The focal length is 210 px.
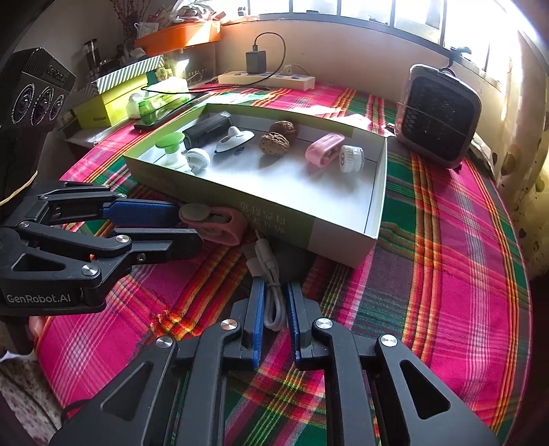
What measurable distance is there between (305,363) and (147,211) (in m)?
0.13

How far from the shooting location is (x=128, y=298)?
0.12 meters

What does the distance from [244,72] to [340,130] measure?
44.3 cm

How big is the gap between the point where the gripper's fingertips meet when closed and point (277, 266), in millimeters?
14

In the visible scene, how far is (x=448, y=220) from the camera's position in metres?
0.16

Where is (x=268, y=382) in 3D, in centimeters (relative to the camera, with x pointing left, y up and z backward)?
(0.2, -8.1, -9.2)

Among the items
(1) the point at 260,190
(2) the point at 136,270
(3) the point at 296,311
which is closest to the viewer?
(3) the point at 296,311

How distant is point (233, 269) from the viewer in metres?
0.14

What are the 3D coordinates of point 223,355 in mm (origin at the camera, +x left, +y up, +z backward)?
(18, -45, -64)

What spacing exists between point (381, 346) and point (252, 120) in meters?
0.27

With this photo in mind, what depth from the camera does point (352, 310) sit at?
118 mm

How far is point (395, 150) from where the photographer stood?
23.8 cm

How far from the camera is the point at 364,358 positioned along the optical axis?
6.2 centimetres

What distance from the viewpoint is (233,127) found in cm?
20.2

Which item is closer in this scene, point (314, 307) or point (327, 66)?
point (314, 307)

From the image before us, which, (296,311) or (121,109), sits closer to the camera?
(296,311)

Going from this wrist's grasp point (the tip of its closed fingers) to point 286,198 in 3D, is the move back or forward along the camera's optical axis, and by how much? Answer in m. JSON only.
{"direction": "forward", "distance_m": 0.046}

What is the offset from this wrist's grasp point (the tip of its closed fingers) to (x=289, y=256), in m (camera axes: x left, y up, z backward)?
(-0.010, 0.019, -0.011)

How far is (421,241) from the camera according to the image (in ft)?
0.49

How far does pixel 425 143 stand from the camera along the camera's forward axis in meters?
0.21

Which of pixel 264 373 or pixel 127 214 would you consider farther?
pixel 127 214

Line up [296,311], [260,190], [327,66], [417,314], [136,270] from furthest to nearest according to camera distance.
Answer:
[327,66] → [260,190] → [136,270] → [417,314] → [296,311]

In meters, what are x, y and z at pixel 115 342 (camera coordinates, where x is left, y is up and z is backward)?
(0.106, -0.076, -0.098)

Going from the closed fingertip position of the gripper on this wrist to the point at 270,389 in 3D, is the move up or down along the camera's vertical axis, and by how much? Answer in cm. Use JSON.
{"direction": "down", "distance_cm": 4.8}

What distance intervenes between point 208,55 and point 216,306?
71.7 cm

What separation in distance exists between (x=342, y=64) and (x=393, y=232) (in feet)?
1.69

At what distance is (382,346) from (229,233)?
11.4 cm
